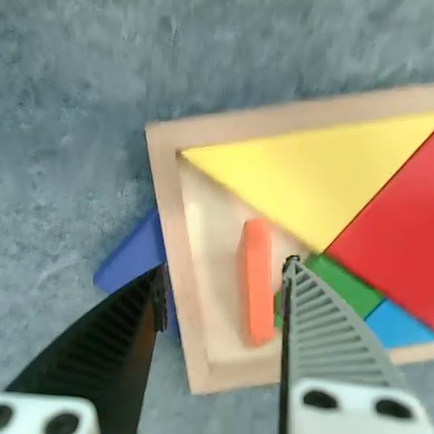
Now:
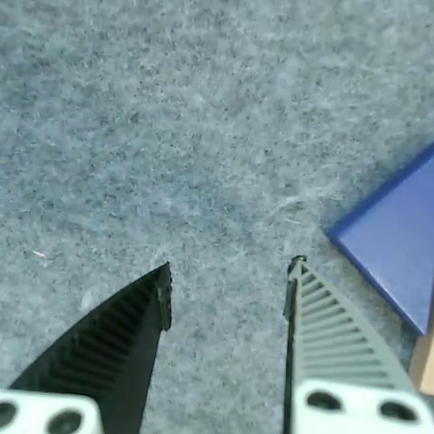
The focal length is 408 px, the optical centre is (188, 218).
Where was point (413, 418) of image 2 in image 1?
on the gripper
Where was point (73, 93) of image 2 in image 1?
out of view
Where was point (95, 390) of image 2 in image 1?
on the gripper
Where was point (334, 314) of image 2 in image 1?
on the gripper
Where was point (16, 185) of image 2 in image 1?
out of view
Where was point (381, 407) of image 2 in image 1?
on the gripper
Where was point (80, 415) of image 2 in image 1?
on the gripper
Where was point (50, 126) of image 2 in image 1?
out of view
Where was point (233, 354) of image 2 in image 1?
hidden
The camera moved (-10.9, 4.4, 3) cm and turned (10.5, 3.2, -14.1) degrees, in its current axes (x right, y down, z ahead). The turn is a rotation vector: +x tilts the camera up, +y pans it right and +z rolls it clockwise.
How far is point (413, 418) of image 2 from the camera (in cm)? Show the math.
Match in image 1: it moves with the camera, so can't triangulate
Depth by eye: about 7.0 cm
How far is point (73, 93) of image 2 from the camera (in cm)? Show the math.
Match in image 1: out of view, so can't triangulate
Depth by eye: about 13.6 cm
